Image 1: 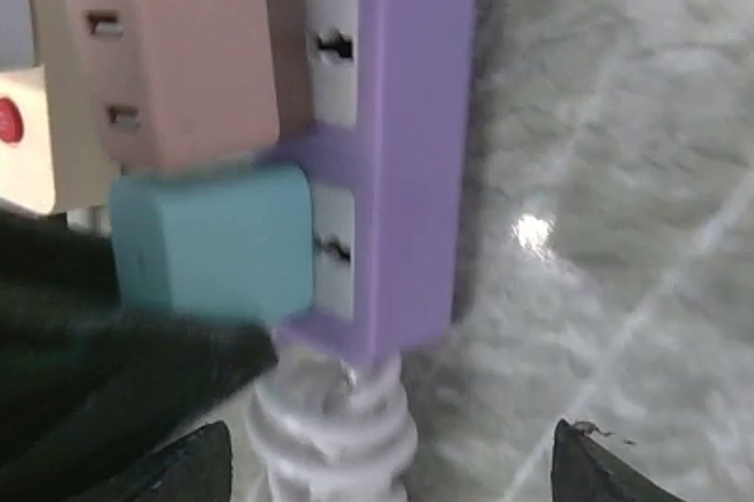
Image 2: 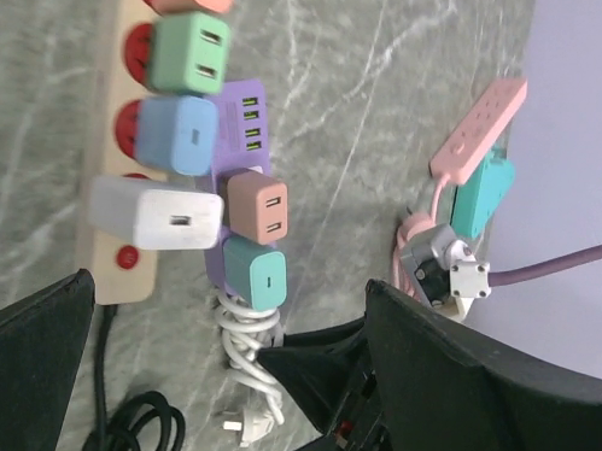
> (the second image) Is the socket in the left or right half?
right
